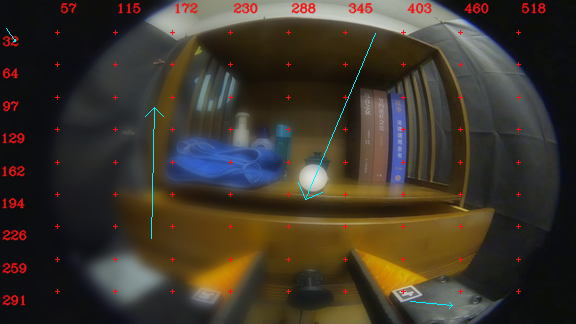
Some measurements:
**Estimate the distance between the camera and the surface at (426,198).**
19.2 cm

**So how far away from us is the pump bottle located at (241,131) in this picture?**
45.1 cm

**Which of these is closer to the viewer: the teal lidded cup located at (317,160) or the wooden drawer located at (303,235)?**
The wooden drawer

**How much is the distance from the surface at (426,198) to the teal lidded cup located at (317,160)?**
28.3 cm

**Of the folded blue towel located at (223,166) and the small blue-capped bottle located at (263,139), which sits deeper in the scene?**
The small blue-capped bottle

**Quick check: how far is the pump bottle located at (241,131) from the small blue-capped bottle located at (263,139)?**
6.5 cm

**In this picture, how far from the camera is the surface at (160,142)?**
25.1 cm

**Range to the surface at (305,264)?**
13.2 cm

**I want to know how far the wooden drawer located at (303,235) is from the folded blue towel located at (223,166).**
16.3 cm

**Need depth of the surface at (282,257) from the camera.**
13.5 cm

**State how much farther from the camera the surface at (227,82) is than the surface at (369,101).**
10.1 cm

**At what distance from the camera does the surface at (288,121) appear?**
56.7 cm

